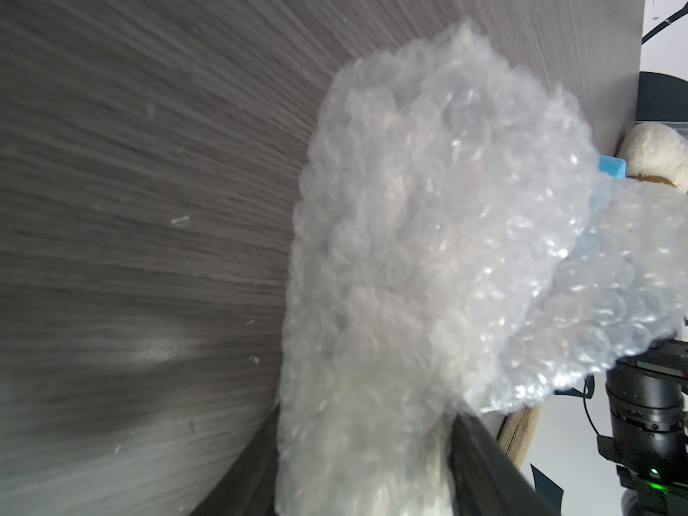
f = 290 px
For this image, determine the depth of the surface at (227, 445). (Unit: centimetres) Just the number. 10.8
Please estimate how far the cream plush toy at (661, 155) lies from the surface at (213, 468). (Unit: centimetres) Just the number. 57.1
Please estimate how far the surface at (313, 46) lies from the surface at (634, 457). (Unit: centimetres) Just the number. 41.2
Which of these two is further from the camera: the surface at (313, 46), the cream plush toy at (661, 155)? cream plush toy at (661, 155)
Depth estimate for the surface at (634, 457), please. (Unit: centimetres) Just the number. 26.1
